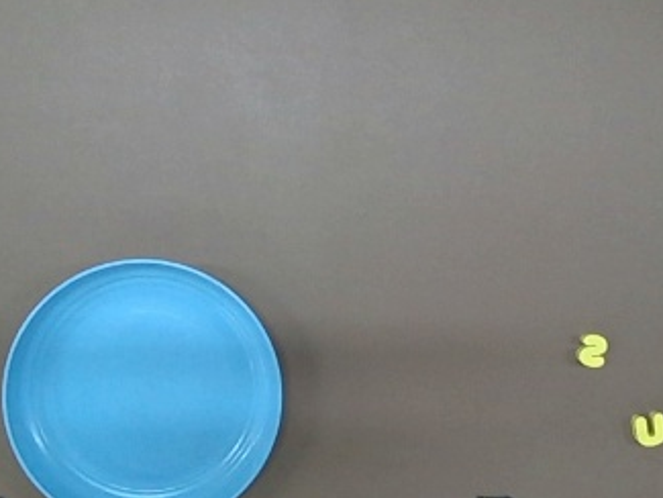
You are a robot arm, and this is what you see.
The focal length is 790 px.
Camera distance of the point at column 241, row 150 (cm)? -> 57.7 cm
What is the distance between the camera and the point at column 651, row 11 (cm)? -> 59.7 cm
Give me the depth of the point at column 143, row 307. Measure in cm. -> 57.4 cm
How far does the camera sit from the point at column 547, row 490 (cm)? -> 62.0 cm
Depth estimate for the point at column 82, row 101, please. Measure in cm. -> 56.4 cm
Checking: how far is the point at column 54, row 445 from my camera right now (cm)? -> 57.6 cm
